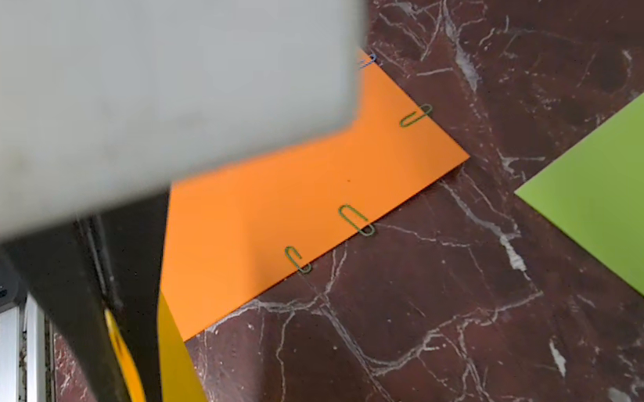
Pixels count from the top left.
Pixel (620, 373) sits 294 mm from the camera.
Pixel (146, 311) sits 104 mm from the camera.
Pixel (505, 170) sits 354 mm from the camera.
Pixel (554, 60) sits 381 mm from the camera.
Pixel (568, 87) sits 370 mm from the camera.
